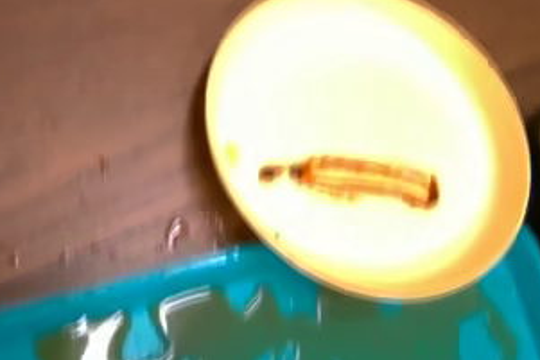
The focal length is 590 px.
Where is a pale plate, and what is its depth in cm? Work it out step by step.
Position in the image: (350, 76)
Edges: (222, 43), (513, 236)
Apparent size = √((513 - 222)² + (236 - 43)²) = 349 px
True size ≈ 18.8 cm
Distance from the camera = focal length × true size / apparent size = 590 × 18.8 / 349 = 31.8 cm
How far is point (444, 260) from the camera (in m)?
0.315
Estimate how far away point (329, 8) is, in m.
0.336
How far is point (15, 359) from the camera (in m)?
0.263
